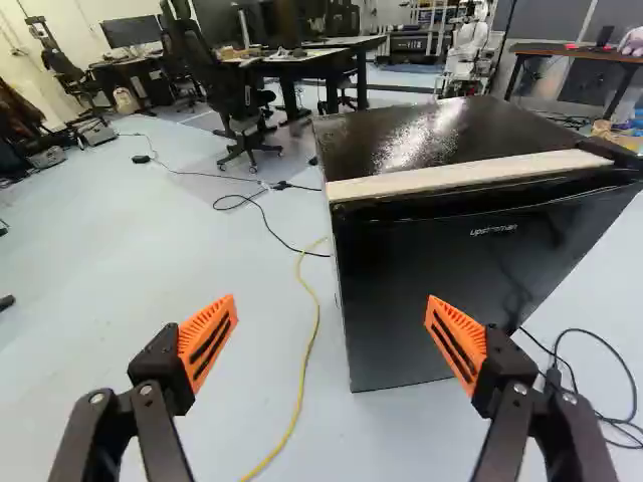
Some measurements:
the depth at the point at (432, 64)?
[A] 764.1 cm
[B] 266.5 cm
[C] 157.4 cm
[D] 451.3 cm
D
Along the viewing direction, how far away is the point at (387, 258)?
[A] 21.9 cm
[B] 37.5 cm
B
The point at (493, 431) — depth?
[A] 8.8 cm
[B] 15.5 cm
A
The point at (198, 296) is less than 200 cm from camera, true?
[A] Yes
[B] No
A
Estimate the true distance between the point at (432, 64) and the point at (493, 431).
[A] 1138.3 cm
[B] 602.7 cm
B
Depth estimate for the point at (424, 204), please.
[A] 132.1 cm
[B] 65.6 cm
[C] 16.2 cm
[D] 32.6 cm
D
